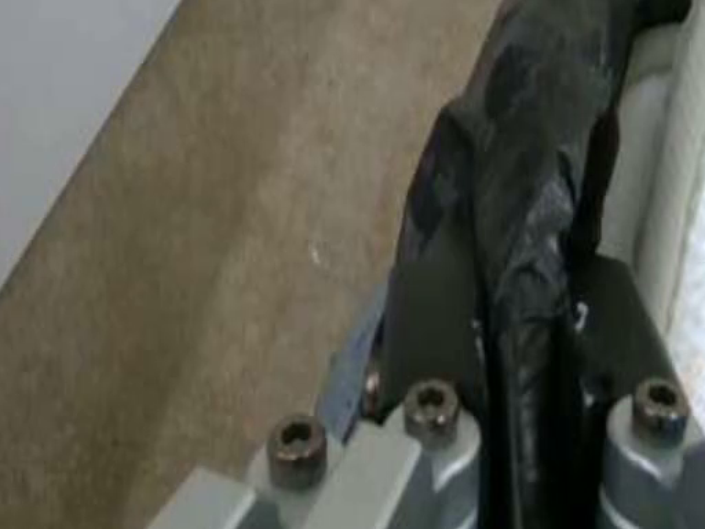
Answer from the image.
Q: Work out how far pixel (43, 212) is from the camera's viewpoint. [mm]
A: The camera is 569 millimetres from pixel (43, 212).
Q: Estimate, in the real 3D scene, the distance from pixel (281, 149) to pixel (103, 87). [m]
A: Looks like 0.160 metres.
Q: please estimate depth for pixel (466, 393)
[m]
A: Roughly 0.099 metres.
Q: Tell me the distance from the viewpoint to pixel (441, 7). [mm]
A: Maybe 815 millimetres.
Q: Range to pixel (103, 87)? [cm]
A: Depth: 59.7 centimetres.
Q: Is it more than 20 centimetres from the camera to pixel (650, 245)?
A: Nope.
